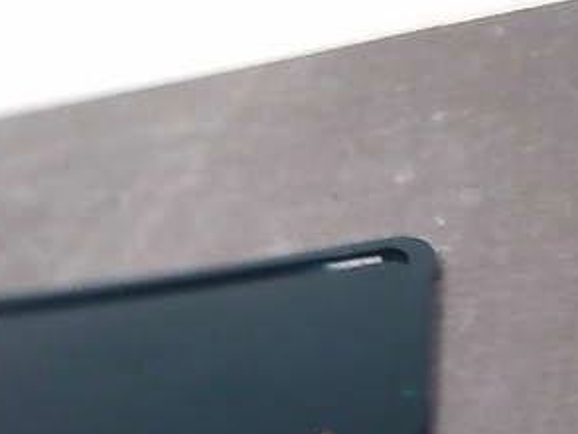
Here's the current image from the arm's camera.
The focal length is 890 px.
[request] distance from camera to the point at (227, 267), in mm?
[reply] 452 mm
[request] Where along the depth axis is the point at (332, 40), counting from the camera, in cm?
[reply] 78.7 cm
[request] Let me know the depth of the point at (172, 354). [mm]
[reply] 399 mm
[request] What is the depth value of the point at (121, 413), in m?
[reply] 0.370 m
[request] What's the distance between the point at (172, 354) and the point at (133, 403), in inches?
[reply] 1.3 in
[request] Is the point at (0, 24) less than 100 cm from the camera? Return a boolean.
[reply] true
